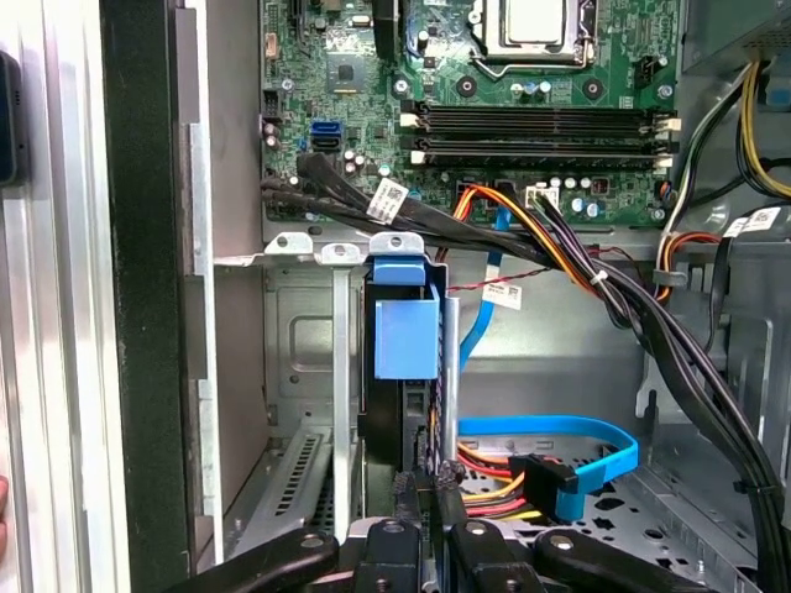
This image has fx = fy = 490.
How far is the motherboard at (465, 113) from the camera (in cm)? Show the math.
True span ≈ 23.6 cm
Edges: (262, 113), (674, 113)
Span in pixels = 674 - 262 = 412 px
Depth = focal length × true span / span in pixels = 490 × 23.6 / 412 = 28.1 cm
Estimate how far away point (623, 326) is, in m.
0.250
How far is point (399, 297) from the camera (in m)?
0.159
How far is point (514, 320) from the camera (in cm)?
32.0
